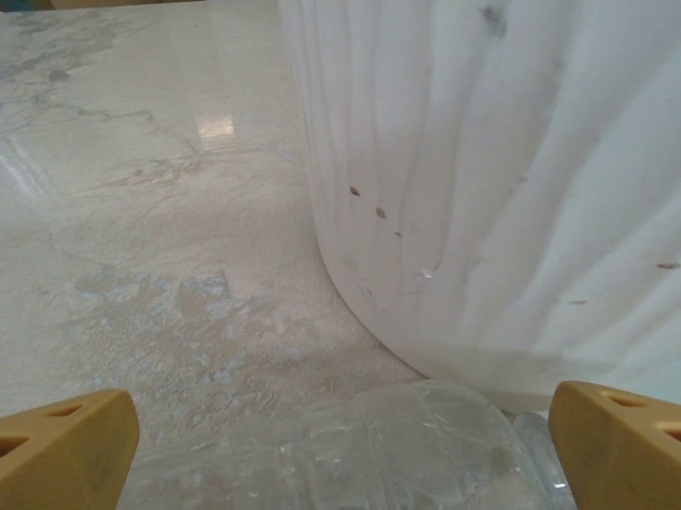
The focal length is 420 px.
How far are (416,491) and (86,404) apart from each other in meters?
0.108

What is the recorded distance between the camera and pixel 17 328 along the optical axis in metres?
0.180

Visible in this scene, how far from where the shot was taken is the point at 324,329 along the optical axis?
18.1 cm

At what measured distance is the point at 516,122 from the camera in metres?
0.066

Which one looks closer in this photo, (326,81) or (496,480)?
(326,81)

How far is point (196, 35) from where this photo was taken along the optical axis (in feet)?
1.175

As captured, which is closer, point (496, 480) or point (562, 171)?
point (562, 171)

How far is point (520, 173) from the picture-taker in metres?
0.071

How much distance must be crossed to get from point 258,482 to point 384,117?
12.8 centimetres

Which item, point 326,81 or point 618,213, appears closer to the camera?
point 618,213

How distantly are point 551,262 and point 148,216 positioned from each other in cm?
20.3

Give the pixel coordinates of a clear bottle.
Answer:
(361, 446)

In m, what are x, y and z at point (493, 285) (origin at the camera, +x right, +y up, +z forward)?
(0.036, -0.007, 0.098)

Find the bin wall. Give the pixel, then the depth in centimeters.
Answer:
[500, 180], 7.6 centimeters

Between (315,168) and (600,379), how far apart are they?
10.1cm

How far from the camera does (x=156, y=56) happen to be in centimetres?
33.3

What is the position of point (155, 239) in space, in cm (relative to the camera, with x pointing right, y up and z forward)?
(-9.6, 0.8, 21.3)

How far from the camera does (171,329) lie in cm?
18.0

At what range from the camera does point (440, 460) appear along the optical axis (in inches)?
5.70
